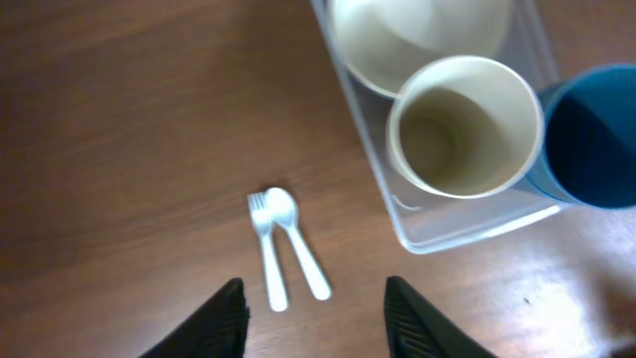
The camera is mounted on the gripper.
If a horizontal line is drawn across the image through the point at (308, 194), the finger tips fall below it.
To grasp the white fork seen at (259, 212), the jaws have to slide left.
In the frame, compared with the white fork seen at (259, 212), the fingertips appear lower.
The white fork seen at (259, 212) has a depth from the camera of 41.9 centimetres.
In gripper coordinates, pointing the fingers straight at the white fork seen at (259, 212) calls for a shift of 7.7 centimetres to the left and 15.0 centimetres down.
